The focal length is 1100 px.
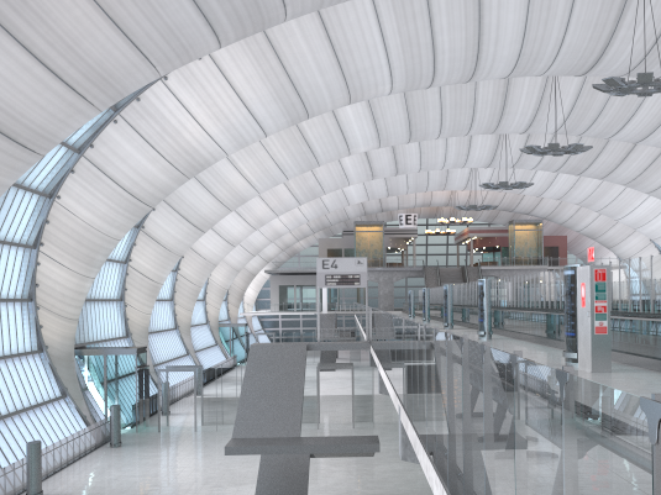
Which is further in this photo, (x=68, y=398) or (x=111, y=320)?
(x=111, y=320)

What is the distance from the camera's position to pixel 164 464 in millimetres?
42496

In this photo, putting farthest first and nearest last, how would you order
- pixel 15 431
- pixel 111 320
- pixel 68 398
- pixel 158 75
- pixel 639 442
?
pixel 111 320 → pixel 68 398 → pixel 15 431 → pixel 158 75 → pixel 639 442

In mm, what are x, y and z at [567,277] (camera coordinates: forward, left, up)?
(20109, -4408, -550)

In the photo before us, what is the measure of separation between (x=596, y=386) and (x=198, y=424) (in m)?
51.6

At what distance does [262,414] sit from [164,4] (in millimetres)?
10981

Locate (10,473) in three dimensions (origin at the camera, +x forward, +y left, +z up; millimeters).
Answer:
(36261, 10397, -7383)

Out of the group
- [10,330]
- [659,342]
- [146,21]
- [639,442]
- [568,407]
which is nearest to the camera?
[639,442]

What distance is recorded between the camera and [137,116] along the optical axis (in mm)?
45132

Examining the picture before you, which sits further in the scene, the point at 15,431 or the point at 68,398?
the point at 68,398

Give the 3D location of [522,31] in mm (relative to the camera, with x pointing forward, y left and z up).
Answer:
(46226, -8107, 9135)

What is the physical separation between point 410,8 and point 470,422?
39856mm

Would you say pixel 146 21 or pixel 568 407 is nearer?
pixel 568 407

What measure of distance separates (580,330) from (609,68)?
112 ft

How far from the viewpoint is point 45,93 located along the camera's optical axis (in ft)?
98.2

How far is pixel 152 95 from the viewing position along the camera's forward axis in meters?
44.6

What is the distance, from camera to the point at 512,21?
45.5 m

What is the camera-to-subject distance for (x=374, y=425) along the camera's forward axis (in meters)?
54.3

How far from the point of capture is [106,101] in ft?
107

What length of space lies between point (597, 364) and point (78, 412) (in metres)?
35.5

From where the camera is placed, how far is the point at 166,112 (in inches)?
1794

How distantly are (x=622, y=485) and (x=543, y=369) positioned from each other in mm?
1049

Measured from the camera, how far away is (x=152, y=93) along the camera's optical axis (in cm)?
4450
